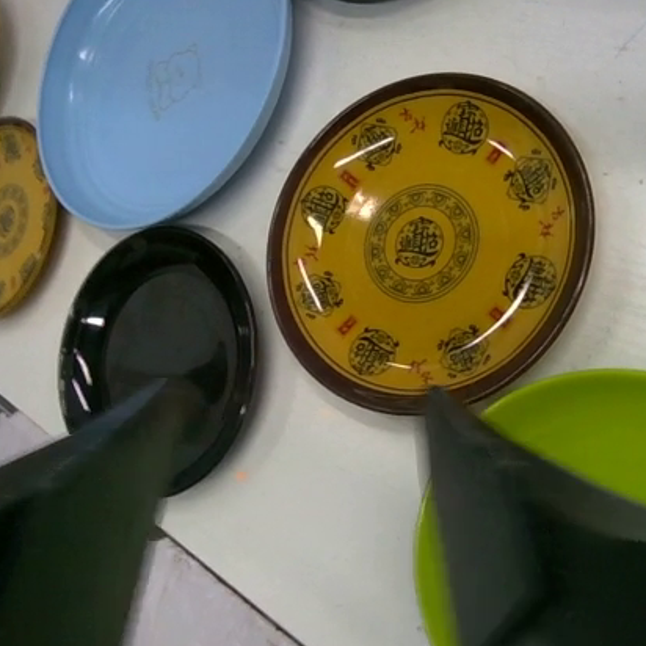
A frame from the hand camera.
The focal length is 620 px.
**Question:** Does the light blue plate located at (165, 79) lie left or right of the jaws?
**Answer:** left

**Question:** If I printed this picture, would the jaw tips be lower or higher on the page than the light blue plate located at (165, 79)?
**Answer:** lower

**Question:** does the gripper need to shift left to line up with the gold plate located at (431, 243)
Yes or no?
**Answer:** no

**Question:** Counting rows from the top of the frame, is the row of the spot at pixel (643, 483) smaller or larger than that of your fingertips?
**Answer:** larger

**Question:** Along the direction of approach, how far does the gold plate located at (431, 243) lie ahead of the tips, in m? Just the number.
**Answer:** 0.124

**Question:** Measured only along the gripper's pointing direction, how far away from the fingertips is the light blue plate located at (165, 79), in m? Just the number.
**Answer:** 0.280

